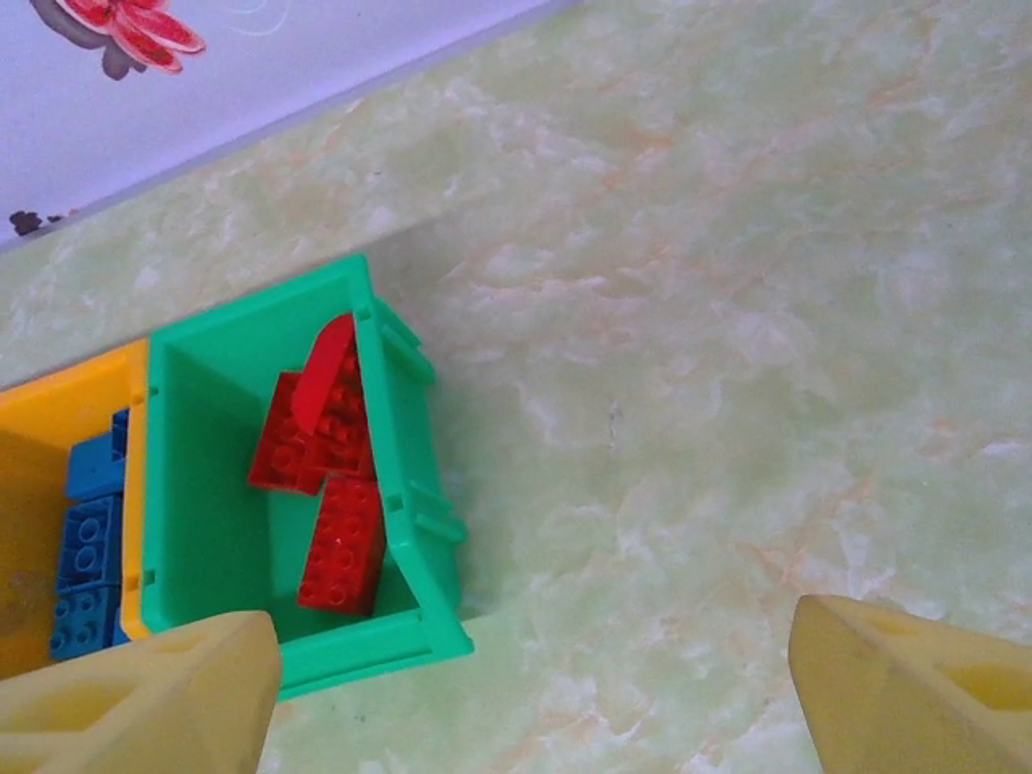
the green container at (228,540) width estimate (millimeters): 129
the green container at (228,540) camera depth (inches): 12.0
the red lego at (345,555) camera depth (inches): 11.8
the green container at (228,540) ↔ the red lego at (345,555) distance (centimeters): 5.9
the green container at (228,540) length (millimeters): 182
